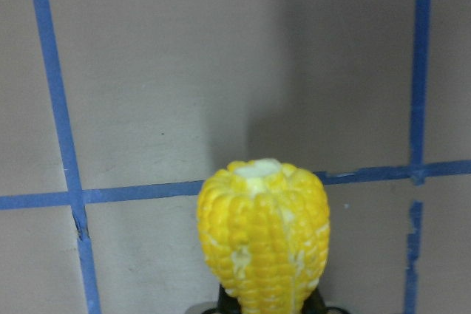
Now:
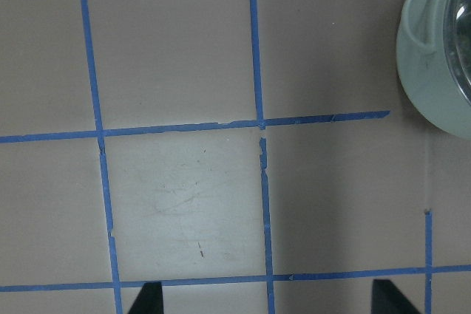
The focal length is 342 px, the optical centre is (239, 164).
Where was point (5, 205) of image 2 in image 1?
out of view
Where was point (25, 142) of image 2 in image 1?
out of view
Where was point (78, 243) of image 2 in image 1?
out of view
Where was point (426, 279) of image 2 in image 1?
out of view
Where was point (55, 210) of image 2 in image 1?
out of view
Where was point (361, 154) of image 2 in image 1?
out of view
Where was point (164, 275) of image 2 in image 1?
out of view
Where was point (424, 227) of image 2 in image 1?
out of view
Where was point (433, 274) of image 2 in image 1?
out of view
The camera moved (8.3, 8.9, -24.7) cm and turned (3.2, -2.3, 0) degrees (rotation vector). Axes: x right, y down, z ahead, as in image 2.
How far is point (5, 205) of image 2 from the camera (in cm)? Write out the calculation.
Match in image 1: out of view, so can't triangulate
Depth by eye ≈ 52.9 cm
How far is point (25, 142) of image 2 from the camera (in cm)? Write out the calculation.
Match in image 1: out of view, so can't triangulate
Depth by eye ≈ 51.4 cm
